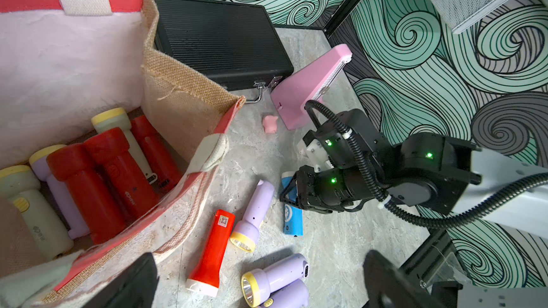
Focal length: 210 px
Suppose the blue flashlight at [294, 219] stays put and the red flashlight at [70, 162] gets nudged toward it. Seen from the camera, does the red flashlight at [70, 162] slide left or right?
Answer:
right
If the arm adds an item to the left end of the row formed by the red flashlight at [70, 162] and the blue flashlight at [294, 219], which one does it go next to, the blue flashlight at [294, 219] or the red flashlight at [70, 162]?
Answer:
the red flashlight
